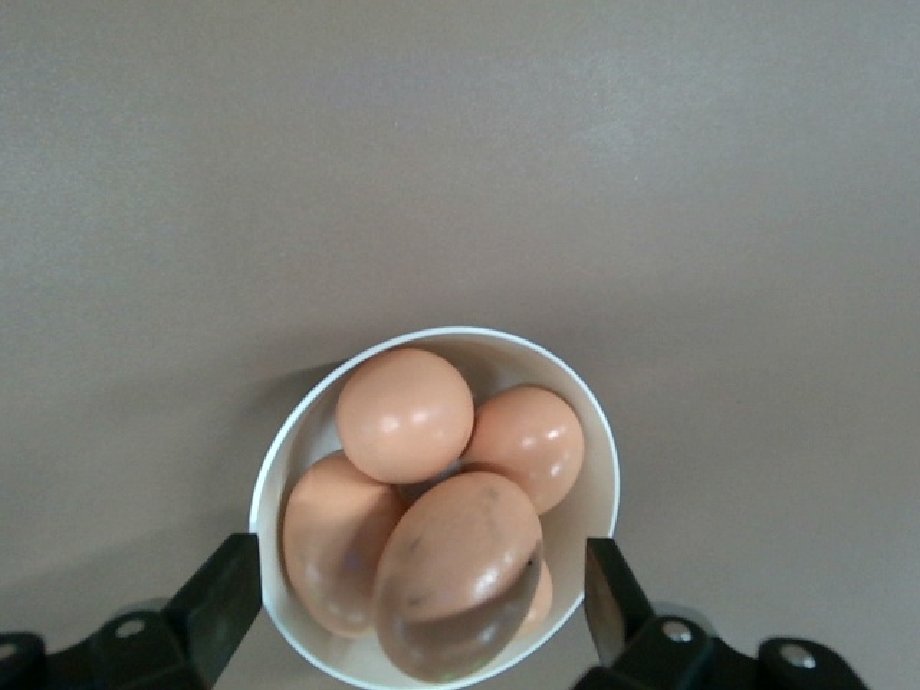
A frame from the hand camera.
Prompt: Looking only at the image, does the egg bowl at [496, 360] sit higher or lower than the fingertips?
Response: The egg bowl at [496, 360] is higher in the image.

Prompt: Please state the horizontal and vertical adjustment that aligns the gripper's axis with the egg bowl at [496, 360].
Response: 2.3 centimetres to the right and 5.2 centimetres up, then it's aligned.

